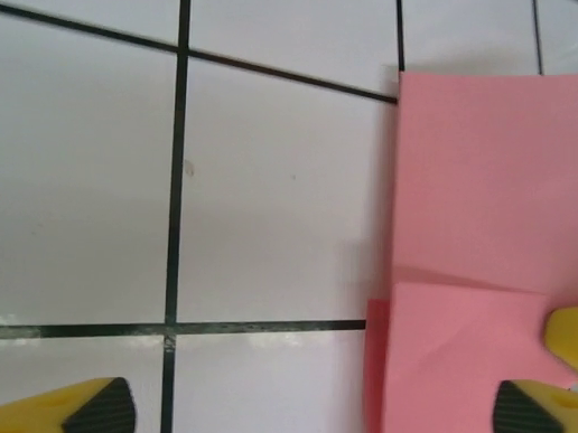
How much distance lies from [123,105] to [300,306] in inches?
3.73

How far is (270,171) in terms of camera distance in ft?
0.564

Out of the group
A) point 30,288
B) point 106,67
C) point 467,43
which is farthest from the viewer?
point 467,43

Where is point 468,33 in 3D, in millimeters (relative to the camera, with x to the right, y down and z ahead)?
(94, -96, 232)

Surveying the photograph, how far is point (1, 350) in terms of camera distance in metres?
0.128

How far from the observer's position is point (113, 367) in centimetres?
13.8

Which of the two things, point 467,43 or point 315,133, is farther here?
point 467,43

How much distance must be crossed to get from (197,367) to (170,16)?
127 millimetres

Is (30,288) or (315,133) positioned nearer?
(30,288)

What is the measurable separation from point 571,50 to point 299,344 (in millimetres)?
249

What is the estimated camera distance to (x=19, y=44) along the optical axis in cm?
14.5

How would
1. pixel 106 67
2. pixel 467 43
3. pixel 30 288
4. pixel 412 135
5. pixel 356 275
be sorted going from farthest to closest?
pixel 467 43 > pixel 412 135 > pixel 356 275 > pixel 106 67 > pixel 30 288

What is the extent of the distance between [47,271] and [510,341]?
17.2 centimetres

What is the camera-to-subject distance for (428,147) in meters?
0.202

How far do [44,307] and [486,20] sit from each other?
0.814ft

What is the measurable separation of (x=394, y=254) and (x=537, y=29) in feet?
0.577

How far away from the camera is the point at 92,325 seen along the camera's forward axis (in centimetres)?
13.8

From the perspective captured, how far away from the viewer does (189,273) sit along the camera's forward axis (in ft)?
0.502

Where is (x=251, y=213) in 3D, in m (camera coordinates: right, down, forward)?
(-0.014, -0.001, 0.166)

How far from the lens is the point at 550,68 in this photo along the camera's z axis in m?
0.256

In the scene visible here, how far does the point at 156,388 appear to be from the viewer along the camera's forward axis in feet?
0.466

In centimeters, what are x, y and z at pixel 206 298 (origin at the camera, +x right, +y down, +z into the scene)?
(-2.8, 2.8, 15.4)

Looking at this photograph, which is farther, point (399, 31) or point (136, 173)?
point (399, 31)
